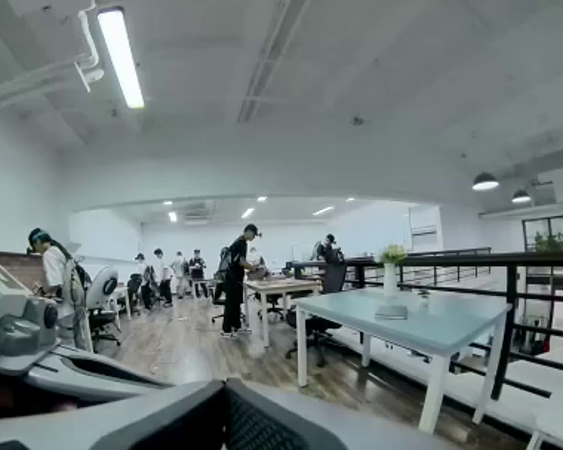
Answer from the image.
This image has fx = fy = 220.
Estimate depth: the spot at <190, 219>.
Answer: 5.56 metres or so.
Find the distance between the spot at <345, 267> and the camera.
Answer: 2.23 metres, roughly.
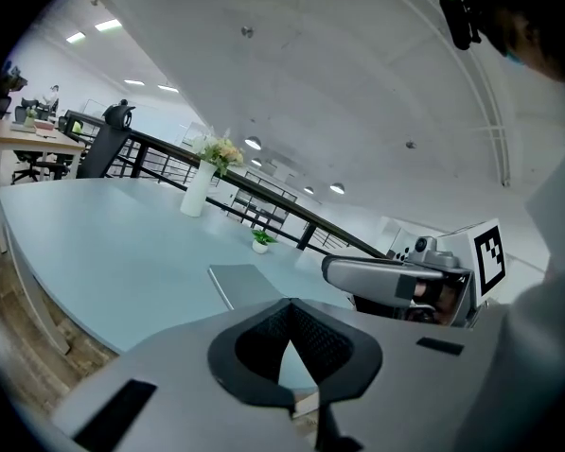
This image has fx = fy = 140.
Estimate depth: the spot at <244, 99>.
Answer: 3.08 metres or so.
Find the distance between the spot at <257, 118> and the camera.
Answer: 3.70 metres, roughly.
